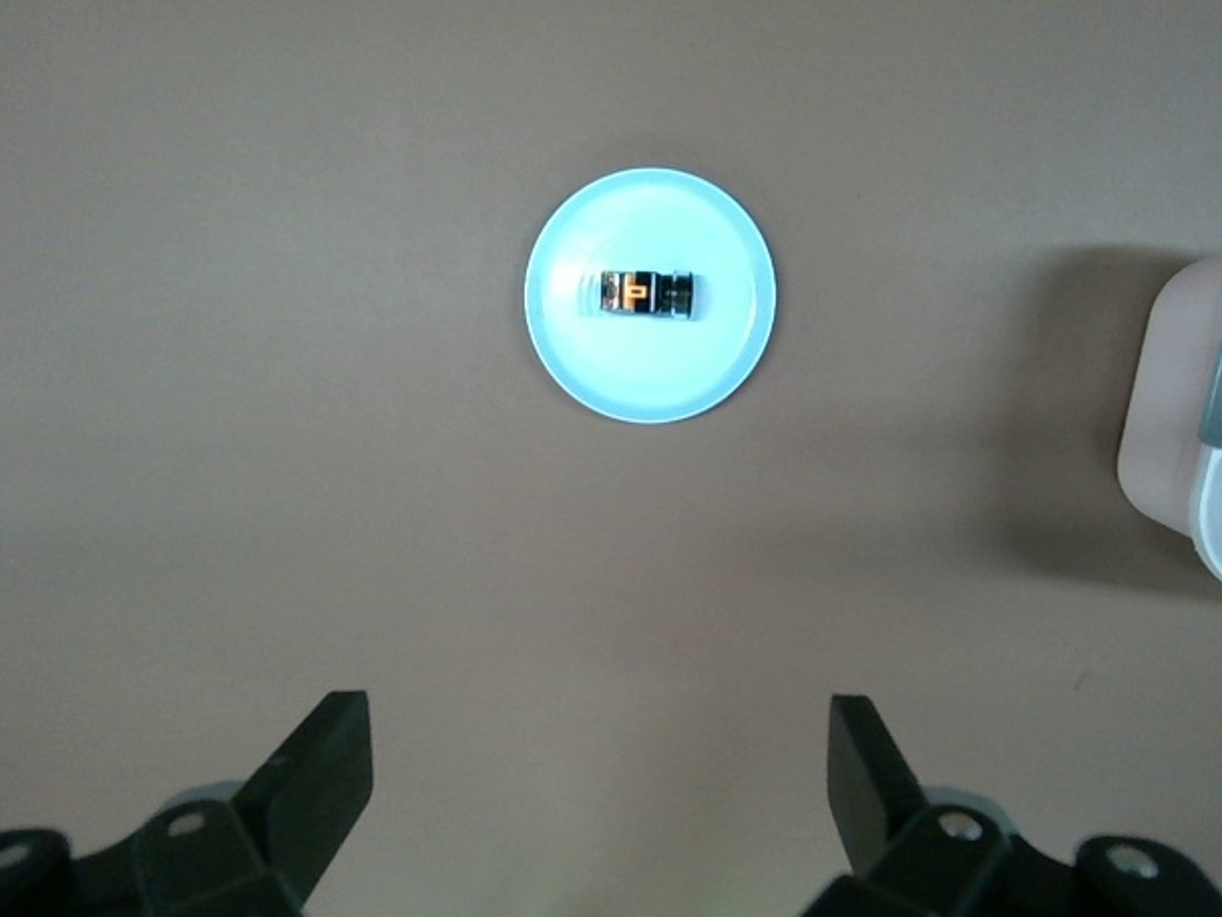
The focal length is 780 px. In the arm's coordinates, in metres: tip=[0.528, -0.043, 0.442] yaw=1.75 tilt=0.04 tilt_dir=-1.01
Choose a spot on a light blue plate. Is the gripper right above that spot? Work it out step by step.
Light blue plate: pixel (636, 369)
Going straight down, the gripper lands at: (659, 463)
Gap right in the picture: about -0.016 m
Gap up in the picture: about 0.074 m
Picture right, in the arm's axes = (cos(yaw), sin(yaw)) = (cos(1.75), sin(1.75)) = (-0.178, 0.984)
Picture up, in the arm's axes = (-sin(yaw), cos(yaw)) = (-0.984, -0.178)
Move = gap right * picture right + gap up * picture up = -0.016 * (-0.178, 0.984) + 0.074 * (-0.984, -0.178) = (-0.070, -0.029) m
Target = tip + move = (0.528, -0.043) + (-0.070, -0.029) = (0.458, -0.072) m
Length of the move = sqrt((-0.070)^2 + (-0.029)^2) = 0.076 m
Lined up (within 0.02 m)? 0.076 >= 0.02, so no
